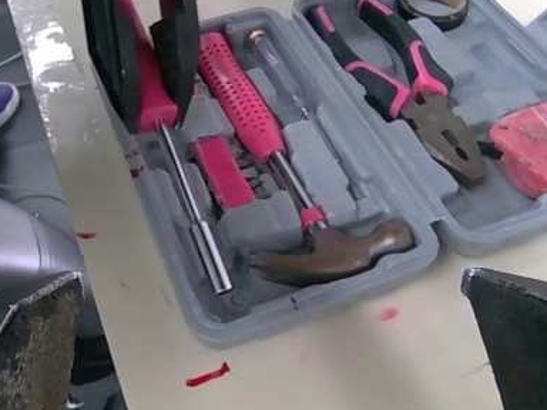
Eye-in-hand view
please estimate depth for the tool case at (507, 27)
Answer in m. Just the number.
0.363
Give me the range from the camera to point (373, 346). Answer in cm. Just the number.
24.6
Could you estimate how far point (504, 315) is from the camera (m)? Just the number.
0.093
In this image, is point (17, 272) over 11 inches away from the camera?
Yes.
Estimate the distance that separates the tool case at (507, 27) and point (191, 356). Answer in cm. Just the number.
27.9
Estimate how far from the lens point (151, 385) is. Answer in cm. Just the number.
22.9
